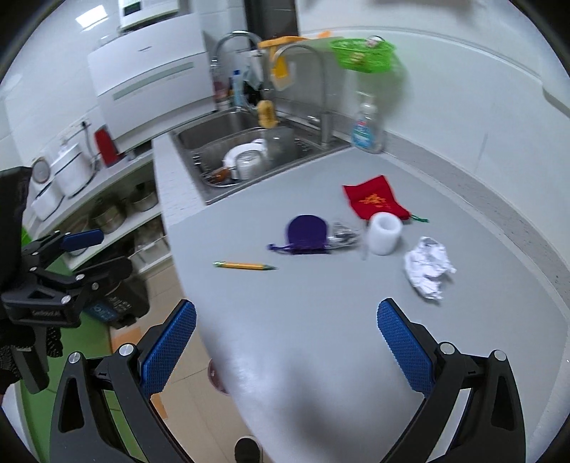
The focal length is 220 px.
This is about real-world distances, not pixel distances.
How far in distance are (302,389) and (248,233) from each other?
0.24 m

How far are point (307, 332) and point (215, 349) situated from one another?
0.361 ft

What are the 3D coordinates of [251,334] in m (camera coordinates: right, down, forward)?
(-0.042, 0.107, 0.235)

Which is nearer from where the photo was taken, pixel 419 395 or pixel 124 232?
pixel 419 395

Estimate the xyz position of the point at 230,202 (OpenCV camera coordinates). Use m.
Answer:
(-0.108, -0.076, 0.402)

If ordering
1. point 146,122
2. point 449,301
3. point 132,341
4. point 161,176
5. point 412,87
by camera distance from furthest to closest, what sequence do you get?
point 132,341 → point 146,122 → point 161,176 → point 412,87 → point 449,301

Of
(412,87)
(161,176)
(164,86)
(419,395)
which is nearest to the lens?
(419,395)

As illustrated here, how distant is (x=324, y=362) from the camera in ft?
0.68

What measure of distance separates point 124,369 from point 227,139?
2.447 feet

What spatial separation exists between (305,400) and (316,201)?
1.021ft

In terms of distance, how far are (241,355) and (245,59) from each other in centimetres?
118.2

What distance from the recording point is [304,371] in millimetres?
203

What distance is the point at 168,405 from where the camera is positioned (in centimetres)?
76.4

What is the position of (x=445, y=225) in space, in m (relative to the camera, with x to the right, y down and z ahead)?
(0.281, -0.030, 0.315)

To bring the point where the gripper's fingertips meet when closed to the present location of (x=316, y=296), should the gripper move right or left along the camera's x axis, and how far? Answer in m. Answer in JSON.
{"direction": "right", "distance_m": 0.035}

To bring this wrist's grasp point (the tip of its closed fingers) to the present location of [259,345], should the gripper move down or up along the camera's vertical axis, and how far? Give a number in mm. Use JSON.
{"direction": "down", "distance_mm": 79}

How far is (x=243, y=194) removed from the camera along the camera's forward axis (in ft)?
1.36

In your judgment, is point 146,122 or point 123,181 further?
point 123,181

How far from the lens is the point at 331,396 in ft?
0.59

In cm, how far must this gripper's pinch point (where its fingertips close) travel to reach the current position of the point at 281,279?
15.4

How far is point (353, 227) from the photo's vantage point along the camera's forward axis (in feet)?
1.08

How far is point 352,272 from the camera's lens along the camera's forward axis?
27.9 cm

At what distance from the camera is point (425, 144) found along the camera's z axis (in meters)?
0.39

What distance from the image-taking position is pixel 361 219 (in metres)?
0.34

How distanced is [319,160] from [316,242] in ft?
0.85

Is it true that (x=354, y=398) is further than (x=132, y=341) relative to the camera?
No

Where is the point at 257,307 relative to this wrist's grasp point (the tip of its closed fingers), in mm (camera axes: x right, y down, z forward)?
(-38, 43, 129)
